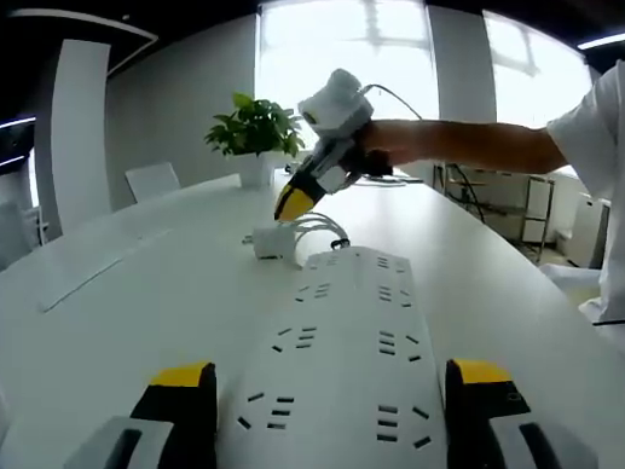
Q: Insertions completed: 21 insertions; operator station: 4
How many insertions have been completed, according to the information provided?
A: A total of 21 insertions have been completed.
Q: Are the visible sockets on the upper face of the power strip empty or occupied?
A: The visible sockets are empty.
Q: Could you estimate how far point (221, 102) is from the camera in centimeters?
A: 221.1
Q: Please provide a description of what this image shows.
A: The image shows a gripper with yellow-tipped fingers at a white power strip on a white table, while a person's arm extends a second gripper towards a white plug-like block and cable, with a potted plant and bright windows behind.
